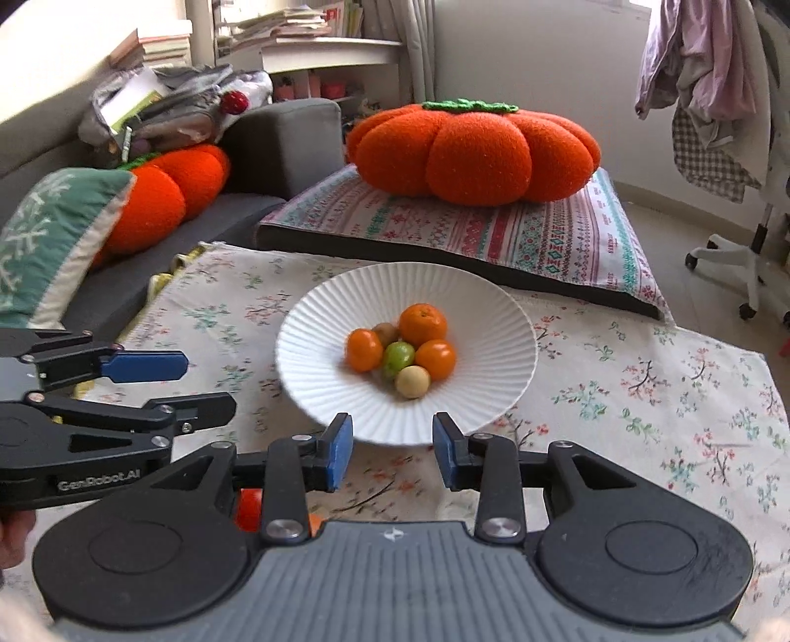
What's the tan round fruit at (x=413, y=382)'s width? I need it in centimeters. 2.7cm
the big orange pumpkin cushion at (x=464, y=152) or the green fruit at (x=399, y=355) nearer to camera the green fruit
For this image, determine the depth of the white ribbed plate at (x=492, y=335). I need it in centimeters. 31.2cm
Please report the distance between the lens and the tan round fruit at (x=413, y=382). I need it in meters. 0.276m
